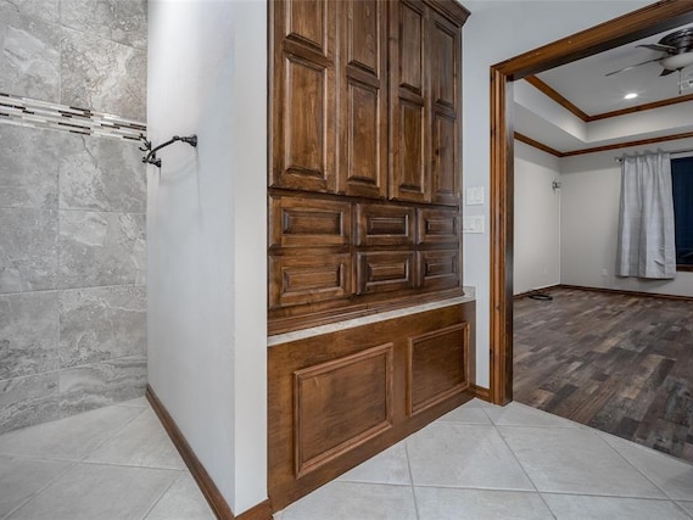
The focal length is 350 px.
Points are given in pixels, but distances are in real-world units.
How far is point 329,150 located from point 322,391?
101 centimetres

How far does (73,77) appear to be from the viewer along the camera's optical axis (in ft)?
6.47

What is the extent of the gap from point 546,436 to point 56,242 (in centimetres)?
286

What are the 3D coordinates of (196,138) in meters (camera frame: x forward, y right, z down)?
(1.42, -0.62, -0.50)

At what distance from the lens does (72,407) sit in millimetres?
1984

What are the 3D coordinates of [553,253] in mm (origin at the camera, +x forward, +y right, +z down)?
(7077, 4080, -117)

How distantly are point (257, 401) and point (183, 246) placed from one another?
824mm

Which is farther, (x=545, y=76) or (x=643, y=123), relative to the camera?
(x=643, y=123)

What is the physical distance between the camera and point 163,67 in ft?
6.23

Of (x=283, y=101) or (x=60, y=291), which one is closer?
(x=283, y=101)

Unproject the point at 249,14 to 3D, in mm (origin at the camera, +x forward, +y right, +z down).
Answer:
(1161, -328, -822)

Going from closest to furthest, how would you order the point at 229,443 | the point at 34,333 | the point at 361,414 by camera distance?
1. the point at 229,443
2. the point at 361,414
3. the point at 34,333

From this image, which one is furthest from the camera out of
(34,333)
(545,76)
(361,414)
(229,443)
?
(545,76)

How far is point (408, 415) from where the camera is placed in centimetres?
182

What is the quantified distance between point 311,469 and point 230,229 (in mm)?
1000

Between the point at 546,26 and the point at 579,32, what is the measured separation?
20 centimetres

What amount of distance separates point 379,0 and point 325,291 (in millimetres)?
1438

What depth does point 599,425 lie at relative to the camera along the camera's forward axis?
2.00 meters

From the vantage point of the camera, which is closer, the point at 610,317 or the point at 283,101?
the point at 283,101

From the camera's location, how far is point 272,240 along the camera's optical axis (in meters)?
1.31

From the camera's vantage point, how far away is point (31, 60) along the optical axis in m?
1.84

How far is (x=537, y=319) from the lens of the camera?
4556mm

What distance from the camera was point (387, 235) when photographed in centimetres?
180
